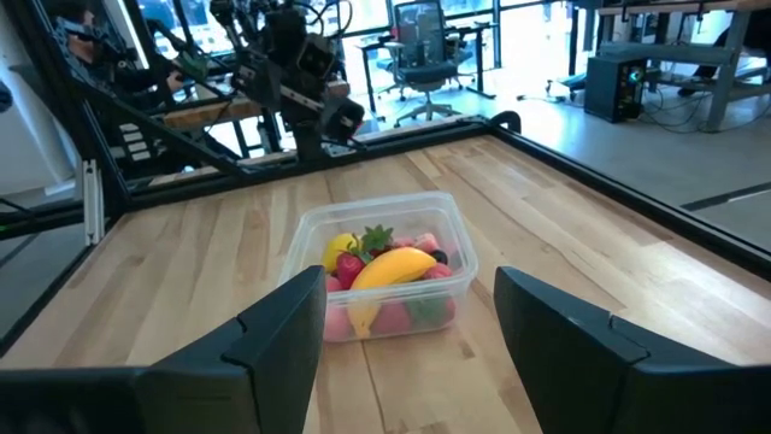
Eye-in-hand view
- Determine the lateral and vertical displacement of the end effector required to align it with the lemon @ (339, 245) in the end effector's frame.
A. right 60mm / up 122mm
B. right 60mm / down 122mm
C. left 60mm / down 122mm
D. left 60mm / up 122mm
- C
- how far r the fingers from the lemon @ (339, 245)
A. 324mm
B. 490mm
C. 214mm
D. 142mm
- A
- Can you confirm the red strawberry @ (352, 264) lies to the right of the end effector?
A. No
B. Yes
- A
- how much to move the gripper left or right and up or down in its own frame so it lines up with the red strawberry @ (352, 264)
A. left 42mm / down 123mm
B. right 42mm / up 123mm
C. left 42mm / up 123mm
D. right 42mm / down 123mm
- A
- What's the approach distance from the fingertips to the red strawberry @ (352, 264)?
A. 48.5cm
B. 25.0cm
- B
